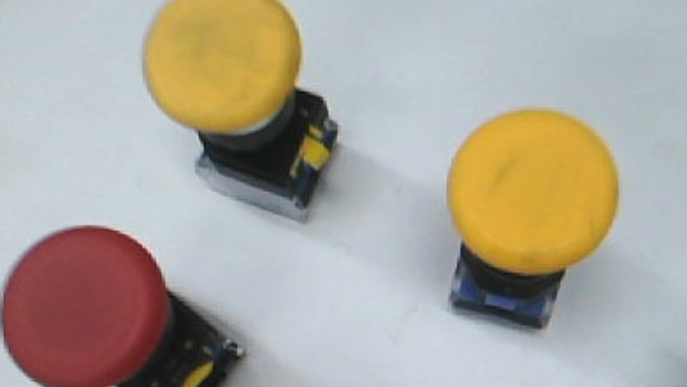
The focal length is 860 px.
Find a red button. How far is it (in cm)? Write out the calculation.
Position in the image: (85, 301)
Opposite edges: (2, 309), (169, 309)
Size in pixels = 169 - 2 = 167 px
True size ≈ 3.8 cm
Depth = focal length × true size / size in pixels = 860 × 3.8 / 167 = 19.6 cm
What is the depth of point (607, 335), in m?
0.26
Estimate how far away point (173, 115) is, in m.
0.20
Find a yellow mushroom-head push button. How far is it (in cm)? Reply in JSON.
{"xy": [222, 44], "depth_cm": 20.5}
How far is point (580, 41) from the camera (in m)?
0.28
